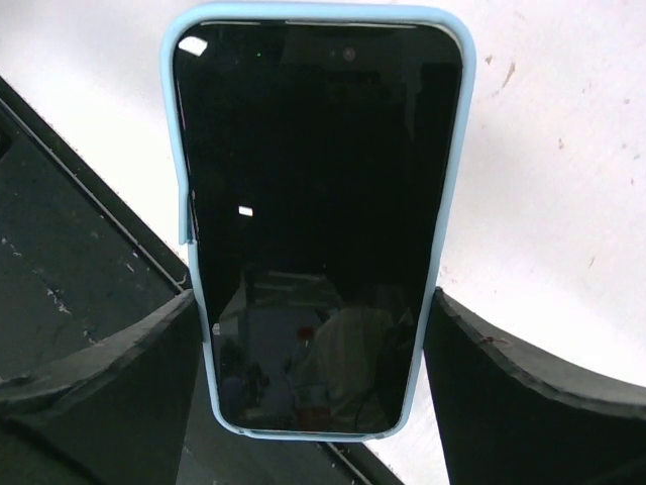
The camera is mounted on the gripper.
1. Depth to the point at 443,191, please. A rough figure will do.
0.12 metres
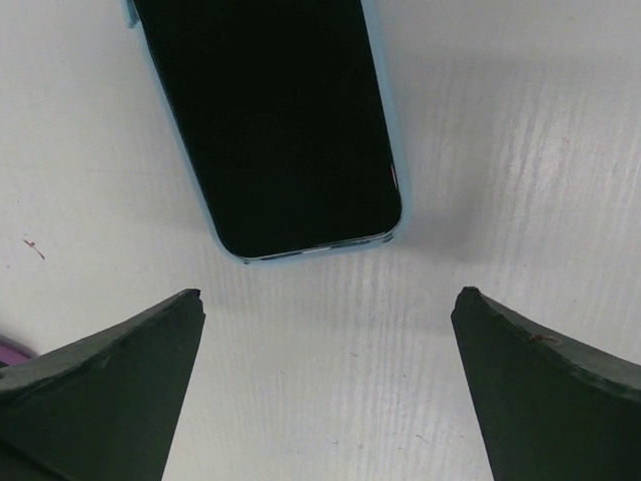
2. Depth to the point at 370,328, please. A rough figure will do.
0.18 metres
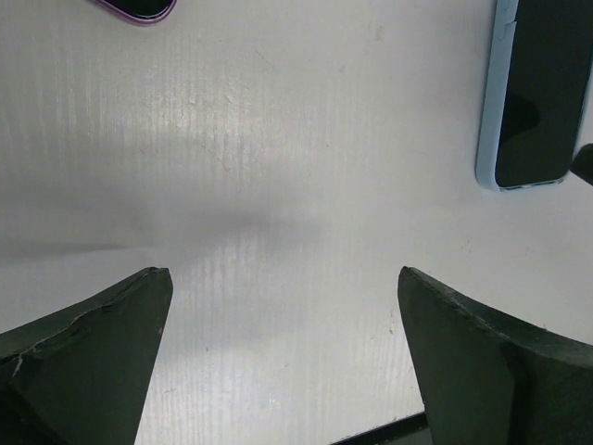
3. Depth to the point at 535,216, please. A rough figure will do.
0.27 metres
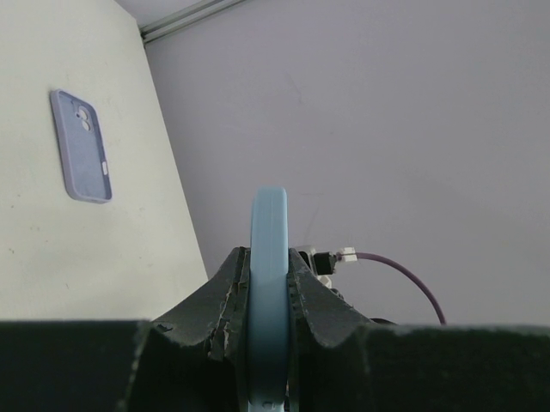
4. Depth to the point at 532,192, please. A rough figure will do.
0.67 metres
